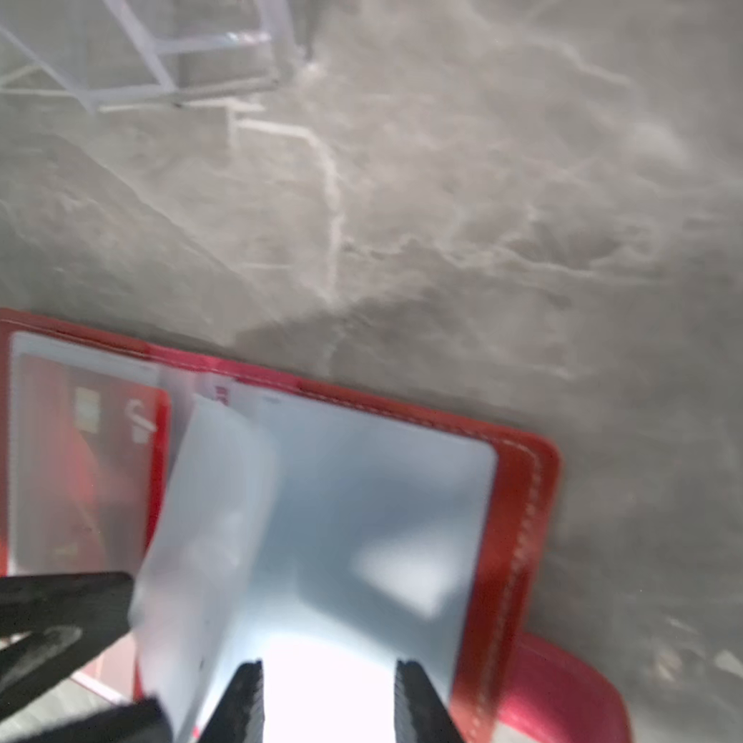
If the image were flipped so that up becomes down, which side of the red credit card at (83, 458) would the blank page at (378, 502) be on, right or left?

Right

If a wiper moved leftward across the whole photo, which would it pass later, the red credit card at (83, 458) or the blank page at (378, 502)?

The red credit card

